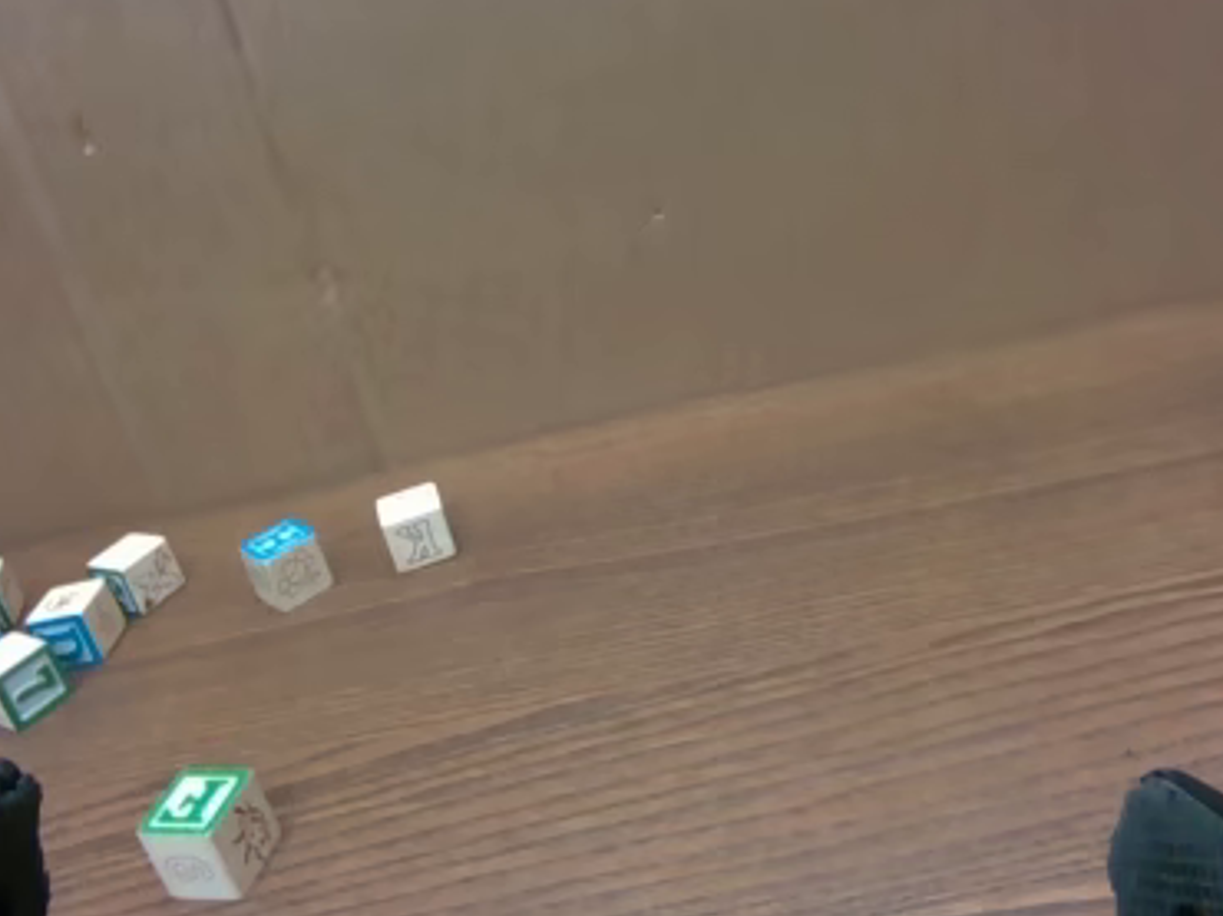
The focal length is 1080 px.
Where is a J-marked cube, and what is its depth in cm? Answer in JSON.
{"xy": [209, 831], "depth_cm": 34.5}
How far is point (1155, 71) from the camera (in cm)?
54.5
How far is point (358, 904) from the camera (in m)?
0.342
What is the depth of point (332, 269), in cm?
60.2
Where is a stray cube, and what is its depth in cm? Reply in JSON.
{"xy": [285, 560], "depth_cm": 51.1}
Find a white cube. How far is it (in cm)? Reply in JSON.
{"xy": [408, 510], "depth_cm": 51.8}
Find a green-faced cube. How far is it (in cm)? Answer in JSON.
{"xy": [11, 679], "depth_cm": 47.4}
